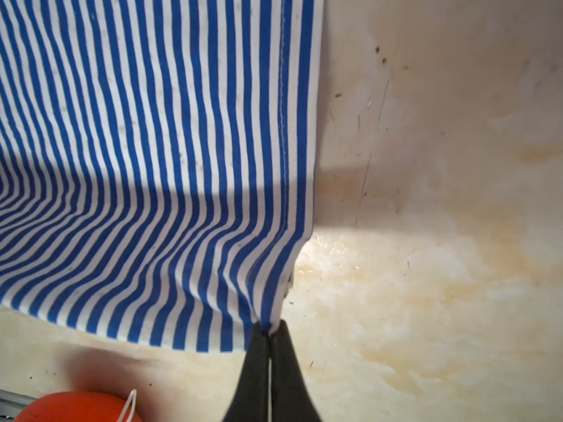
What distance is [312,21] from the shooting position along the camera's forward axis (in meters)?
0.107

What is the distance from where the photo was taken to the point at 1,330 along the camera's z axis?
210 millimetres

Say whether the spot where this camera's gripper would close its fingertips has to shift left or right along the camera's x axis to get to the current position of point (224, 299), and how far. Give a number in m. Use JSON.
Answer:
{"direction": "left", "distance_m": 0.020}

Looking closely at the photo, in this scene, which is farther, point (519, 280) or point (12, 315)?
point (12, 315)

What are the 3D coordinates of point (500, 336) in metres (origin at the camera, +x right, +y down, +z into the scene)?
(0.127, 0.068, 0.148)

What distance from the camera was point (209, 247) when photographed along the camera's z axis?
0.128 meters

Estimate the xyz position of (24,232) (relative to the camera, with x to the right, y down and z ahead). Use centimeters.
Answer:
(-16.6, 1.3, 14.0)

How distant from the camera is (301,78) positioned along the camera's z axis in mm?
112

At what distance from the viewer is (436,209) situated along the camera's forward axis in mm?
129

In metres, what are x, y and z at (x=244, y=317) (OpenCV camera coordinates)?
(-0.016, 0.042, 0.101)

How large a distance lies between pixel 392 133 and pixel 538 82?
58 millimetres

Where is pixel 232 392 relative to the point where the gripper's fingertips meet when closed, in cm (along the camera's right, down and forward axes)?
(-3.5, 8.8, 9.6)

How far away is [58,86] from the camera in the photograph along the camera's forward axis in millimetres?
126

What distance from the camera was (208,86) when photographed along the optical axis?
0.383ft

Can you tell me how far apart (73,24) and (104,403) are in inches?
10.47

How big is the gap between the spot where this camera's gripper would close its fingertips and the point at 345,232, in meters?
0.072

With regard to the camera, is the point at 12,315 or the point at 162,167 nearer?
the point at 162,167

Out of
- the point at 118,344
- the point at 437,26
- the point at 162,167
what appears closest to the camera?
the point at 437,26

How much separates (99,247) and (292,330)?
133 millimetres

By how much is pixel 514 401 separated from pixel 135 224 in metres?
0.259

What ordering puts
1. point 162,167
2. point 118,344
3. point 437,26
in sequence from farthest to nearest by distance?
point 118,344, point 162,167, point 437,26

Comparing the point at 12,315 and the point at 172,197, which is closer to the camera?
the point at 172,197

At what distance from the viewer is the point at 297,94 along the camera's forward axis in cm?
11.5

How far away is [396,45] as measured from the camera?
10.9cm

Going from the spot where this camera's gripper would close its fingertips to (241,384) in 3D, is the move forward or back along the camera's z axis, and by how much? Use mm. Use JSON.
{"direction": "back", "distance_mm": 27}

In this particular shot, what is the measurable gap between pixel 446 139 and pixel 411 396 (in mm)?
159

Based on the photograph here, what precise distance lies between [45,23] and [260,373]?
0.620ft
